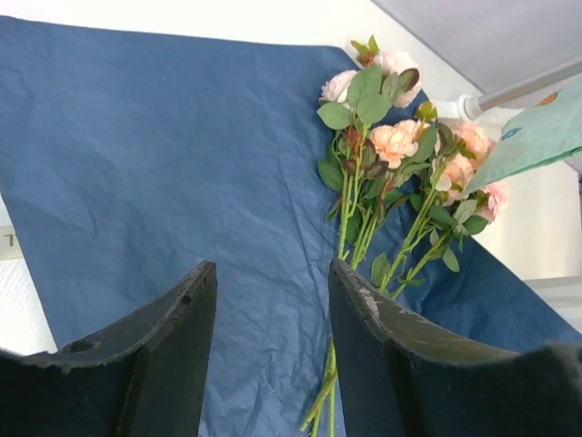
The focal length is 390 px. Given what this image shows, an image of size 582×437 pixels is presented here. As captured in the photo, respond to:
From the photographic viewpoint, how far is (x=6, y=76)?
30.0 centimetres

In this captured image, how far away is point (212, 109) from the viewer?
406 mm

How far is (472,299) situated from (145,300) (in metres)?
0.354

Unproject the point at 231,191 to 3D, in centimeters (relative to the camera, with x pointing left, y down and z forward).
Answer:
(6.1, -2.7, 39.7)

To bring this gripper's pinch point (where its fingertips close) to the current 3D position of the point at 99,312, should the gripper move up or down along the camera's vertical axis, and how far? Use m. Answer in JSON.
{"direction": "down", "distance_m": 0.051}

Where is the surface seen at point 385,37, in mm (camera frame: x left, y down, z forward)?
(-142, -273, 599)

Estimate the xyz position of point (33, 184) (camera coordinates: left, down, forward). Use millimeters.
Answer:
(194, -26, 286)

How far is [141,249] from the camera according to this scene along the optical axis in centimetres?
33.3

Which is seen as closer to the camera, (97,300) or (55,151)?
(97,300)

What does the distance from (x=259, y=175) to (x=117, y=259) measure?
0.556ft

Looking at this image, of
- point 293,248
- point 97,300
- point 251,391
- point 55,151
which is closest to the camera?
point 97,300

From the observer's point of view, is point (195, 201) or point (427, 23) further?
point (427, 23)

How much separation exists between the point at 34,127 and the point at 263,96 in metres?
0.233

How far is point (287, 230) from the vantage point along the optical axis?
42.3 cm

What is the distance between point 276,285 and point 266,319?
35 millimetres

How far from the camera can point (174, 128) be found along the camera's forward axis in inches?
14.90

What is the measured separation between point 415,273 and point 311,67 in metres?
0.285

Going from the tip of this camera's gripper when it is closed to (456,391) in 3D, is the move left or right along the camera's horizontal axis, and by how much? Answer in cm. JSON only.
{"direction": "right", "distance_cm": 2.8}

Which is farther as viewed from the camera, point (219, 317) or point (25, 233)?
point (219, 317)

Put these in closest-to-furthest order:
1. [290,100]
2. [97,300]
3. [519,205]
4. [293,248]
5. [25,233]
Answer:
1. [25,233]
2. [97,300]
3. [293,248]
4. [290,100]
5. [519,205]

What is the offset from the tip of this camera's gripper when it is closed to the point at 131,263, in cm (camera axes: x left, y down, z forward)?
(12.6, 1.8, 17.3)

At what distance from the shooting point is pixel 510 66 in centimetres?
69.8

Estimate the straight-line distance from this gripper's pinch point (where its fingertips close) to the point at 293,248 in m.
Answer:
0.273

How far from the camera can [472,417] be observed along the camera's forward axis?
0.048 meters

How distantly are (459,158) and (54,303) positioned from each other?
48.9 cm

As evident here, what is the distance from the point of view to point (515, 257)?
65.4cm

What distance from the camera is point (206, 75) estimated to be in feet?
1.351
